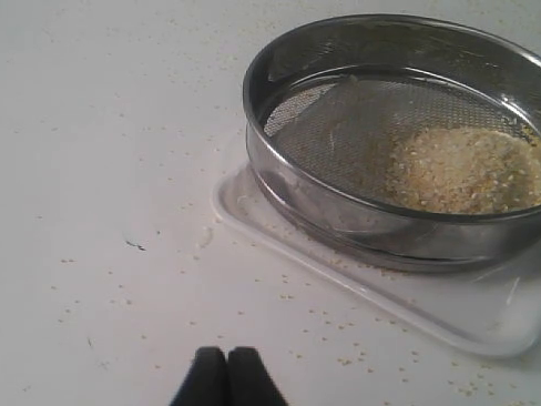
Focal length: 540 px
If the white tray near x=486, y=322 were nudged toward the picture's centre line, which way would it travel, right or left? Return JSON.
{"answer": "left"}
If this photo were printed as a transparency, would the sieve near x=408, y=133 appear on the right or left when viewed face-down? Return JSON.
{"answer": "left"}
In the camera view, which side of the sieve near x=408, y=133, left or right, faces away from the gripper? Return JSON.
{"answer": "right"}
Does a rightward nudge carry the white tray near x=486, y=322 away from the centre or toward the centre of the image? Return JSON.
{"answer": "away from the centre"}
